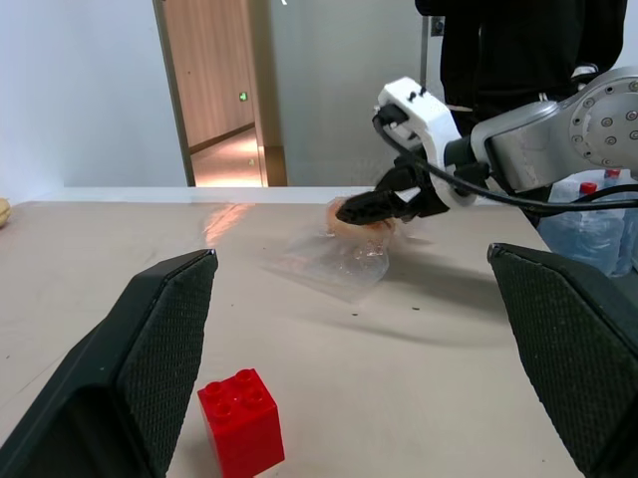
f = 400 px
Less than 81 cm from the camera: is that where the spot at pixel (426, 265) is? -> yes
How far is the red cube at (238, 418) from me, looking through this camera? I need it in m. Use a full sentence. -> From where the picture was taken, the red cube at (238, 418) is about 0.175 m away.
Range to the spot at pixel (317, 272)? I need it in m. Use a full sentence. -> Looking through the camera, the spot at pixel (317, 272) is about 0.374 m away.
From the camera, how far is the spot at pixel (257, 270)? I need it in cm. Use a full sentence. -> The camera sees the spot at pixel (257, 270) at a depth of 38.4 cm.
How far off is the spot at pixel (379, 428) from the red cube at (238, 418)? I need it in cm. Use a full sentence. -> In the real scene, the red cube at (238, 418) and the spot at pixel (379, 428) are separated by 7.8 cm, point to point.
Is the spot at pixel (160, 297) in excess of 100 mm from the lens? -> no
